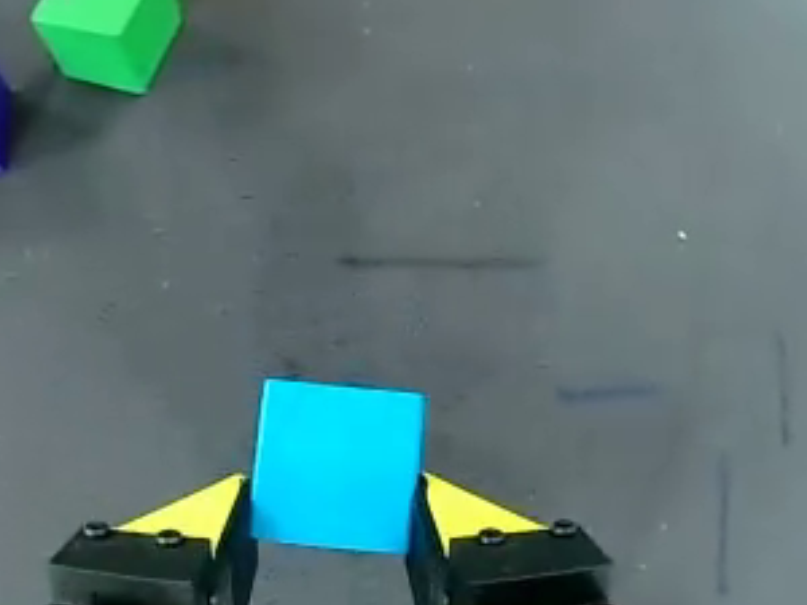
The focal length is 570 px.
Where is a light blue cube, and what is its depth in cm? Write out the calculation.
Location: (337, 445)
Edge pixels: (256, 459), (417, 475)
Span in pixels = sqrt((417 - 256)^2 + (475 - 459)^2) = 162 px
Actual span ≈ 3.0 cm
Distance = focal length * actual span / span in pixels = 570 * 3.0 / 162 = 10.6 cm
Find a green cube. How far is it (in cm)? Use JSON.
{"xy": [108, 14], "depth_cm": 12.5}
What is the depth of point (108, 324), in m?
0.14
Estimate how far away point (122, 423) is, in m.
0.13
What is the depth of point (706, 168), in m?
0.17
